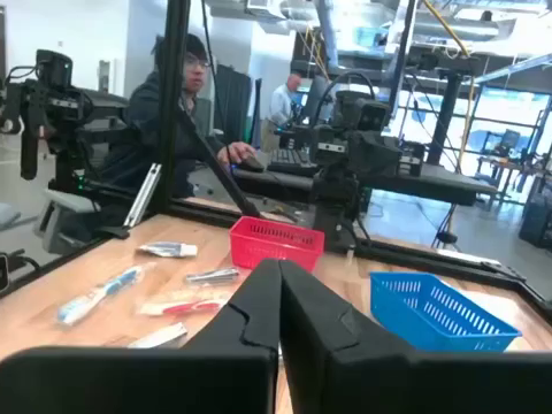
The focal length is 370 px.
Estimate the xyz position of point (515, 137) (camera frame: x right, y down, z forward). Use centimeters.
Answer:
(279.1, -81.3, 453.7)

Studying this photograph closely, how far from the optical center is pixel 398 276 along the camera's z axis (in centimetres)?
54.6

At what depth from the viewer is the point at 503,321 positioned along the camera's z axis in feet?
1.500

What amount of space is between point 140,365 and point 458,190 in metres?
1.158

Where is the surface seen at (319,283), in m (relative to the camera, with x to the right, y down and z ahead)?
(0.010, 0.018, 0.088)

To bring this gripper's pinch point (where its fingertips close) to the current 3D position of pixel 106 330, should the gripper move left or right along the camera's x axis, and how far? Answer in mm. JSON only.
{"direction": "left", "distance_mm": 186}

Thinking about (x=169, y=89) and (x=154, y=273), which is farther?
(x=169, y=89)

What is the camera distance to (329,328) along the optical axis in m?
0.066

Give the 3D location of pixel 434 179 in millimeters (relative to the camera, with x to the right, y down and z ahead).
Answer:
(437, -75, 1068)

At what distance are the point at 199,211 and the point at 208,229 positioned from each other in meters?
0.075

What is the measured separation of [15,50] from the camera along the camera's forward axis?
14.237 ft

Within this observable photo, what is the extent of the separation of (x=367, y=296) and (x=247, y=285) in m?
0.538

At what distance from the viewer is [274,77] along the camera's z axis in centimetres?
465.0

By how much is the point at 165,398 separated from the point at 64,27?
5421mm

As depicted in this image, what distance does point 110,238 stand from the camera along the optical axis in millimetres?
621

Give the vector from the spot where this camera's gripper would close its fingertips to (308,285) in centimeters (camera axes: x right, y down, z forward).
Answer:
(0.5, -0.1, -2.4)

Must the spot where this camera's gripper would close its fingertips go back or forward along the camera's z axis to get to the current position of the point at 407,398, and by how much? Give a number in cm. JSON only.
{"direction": "back", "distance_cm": 7.3}

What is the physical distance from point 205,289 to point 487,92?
5.029m

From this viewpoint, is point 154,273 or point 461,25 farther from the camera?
point 461,25

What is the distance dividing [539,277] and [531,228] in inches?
52.32

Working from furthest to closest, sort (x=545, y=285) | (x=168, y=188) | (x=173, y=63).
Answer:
(x=545, y=285), (x=168, y=188), (x=173, y=63)

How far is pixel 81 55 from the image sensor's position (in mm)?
4405

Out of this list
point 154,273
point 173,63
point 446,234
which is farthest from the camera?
point 446,234

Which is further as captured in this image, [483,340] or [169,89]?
[169,89]

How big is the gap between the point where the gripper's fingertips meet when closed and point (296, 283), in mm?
22

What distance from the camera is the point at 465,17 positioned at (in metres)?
4.424

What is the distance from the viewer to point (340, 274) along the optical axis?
0.650 meters
